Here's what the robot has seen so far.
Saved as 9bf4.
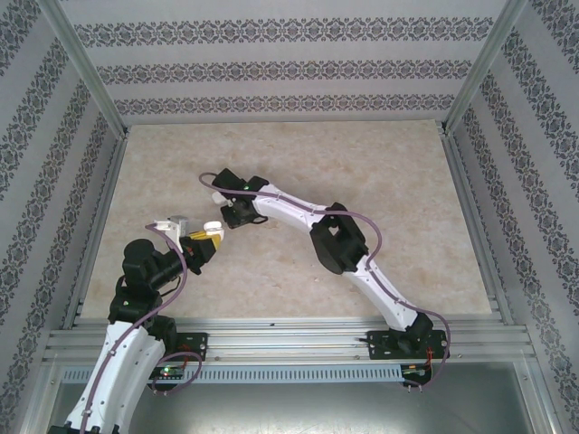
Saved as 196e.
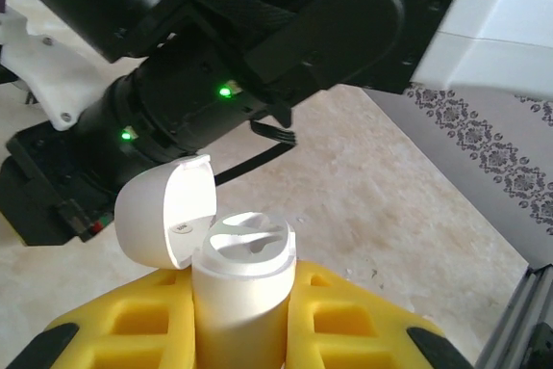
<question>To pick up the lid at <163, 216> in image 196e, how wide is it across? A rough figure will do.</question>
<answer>Approximately 21 millimetres.</answer>
